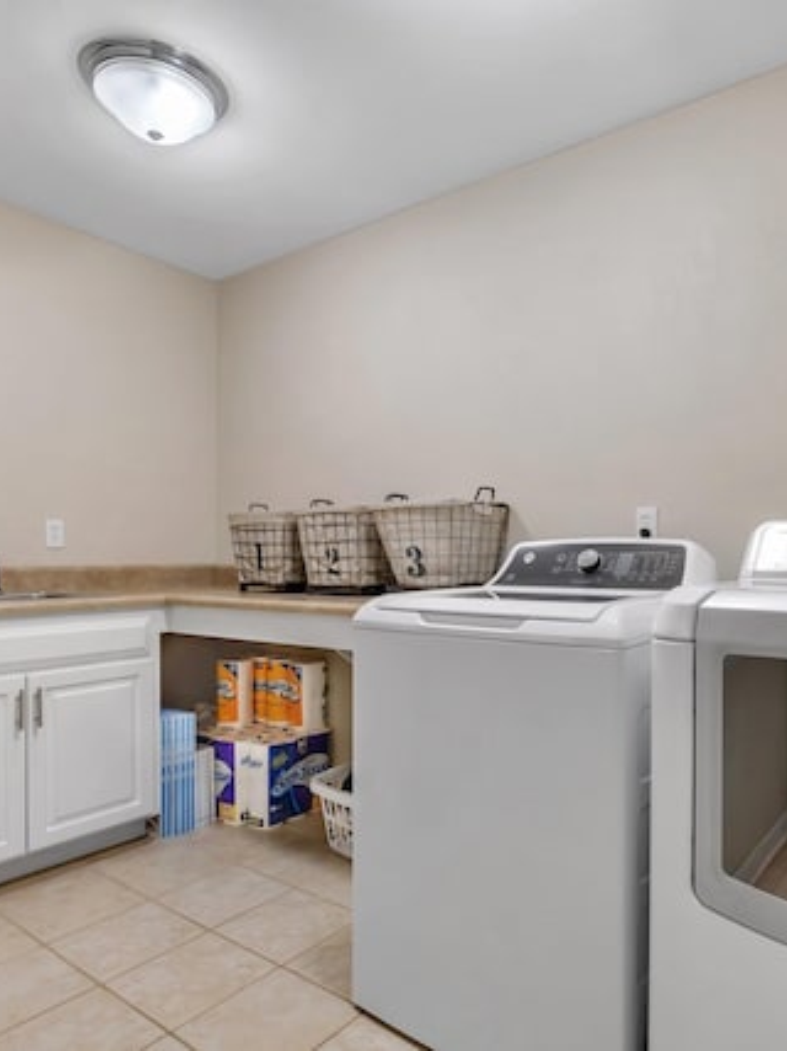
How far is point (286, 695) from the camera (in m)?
2.750
